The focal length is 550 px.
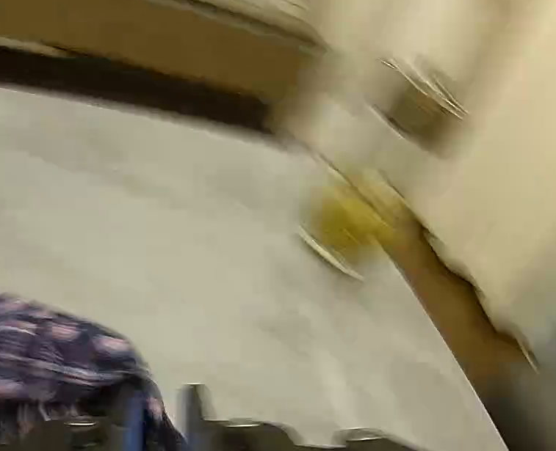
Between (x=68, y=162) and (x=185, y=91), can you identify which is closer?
(x=68, y=162)

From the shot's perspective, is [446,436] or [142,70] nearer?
[446,436]

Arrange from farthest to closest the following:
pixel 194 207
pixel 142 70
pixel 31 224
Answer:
pixel 142 70 → pixel 194 207 → pixel 31 224

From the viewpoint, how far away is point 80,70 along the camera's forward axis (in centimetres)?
144.7

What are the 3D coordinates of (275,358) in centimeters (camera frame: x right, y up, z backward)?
(0.0, -6.0, -24.5)

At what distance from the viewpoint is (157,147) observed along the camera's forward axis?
363mm

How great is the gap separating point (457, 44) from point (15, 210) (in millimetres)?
1728

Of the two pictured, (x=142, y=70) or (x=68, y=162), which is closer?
(x=68, y=162)

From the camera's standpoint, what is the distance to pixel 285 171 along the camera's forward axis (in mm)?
426

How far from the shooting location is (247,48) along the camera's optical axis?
155.0 centimetres

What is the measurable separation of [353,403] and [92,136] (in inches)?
9.01

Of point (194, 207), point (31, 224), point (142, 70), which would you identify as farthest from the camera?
point (142, 70)

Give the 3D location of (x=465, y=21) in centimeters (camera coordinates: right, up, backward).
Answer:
(63.4, 66.5, -165.6)

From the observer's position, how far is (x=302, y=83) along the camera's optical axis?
66.46 inches

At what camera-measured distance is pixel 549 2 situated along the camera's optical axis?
5.092 feet

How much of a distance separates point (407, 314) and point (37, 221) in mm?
224

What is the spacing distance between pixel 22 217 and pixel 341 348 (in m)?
0.170

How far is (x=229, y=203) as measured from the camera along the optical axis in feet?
1.127

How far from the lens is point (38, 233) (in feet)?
0.782

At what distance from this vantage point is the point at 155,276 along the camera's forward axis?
0.832ft

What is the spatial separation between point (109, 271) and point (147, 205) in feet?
0.222

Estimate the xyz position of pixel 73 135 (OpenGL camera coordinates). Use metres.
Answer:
(-0.126, 0.059, -0.328)

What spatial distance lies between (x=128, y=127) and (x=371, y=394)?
0.796ft
